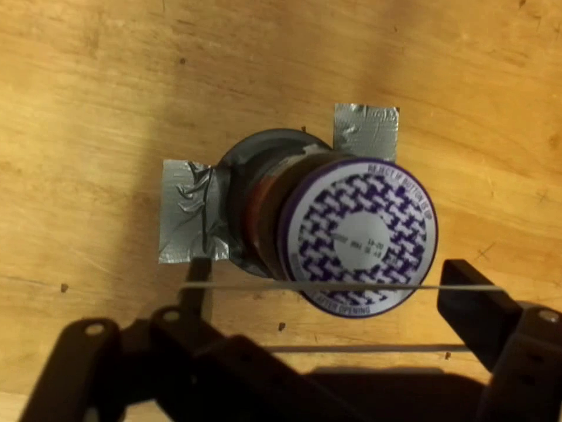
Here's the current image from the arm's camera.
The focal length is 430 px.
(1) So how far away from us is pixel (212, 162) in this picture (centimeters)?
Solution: 28.4
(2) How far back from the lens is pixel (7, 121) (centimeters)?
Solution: 24.9
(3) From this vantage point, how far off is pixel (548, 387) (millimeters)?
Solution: 87
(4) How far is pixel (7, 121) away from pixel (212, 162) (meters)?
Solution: 0.127
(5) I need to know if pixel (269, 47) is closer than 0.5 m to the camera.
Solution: Yes.
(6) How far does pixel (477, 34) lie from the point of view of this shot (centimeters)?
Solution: 32.2
